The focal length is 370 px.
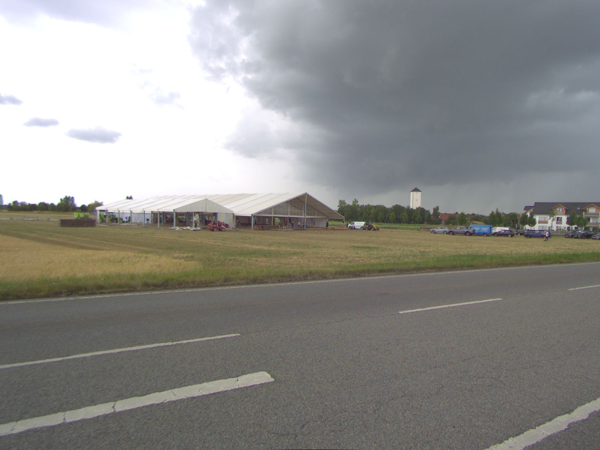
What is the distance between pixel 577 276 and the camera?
1103 centimetres

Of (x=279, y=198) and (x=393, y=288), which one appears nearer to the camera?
(x=393, y=288)

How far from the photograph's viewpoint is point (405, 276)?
429 inches

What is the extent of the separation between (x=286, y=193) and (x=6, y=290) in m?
71.0

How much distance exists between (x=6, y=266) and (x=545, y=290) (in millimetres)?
15353

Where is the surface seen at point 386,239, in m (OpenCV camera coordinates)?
(10.78, 1.66, 45.23)

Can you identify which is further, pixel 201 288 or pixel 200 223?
pixel 200 223

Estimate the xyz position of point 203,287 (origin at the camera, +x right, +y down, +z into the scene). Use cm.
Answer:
(-222, 139, 868)

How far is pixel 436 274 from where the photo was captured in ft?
37.9

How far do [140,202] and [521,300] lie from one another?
74.6 metres

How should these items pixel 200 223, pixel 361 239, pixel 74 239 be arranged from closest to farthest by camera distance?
pixel 74 239
pixel 361 239
pixel 200 223

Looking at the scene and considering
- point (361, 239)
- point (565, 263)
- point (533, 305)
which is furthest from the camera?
point (361, 239)

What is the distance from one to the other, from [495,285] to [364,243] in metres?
28.0

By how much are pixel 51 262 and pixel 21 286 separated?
6.03 metres

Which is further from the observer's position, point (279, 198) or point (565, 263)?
point (279, 198)

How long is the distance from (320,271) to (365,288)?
2.53m

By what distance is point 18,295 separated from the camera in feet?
24.7

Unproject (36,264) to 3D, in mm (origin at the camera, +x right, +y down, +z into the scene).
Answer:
(-8697, 1256, 12652)

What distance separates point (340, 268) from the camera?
11.6 m

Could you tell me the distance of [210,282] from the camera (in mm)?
9318

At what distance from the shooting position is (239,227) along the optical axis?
64907 mm

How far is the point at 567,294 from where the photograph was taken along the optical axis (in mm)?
8172

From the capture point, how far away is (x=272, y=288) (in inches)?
341
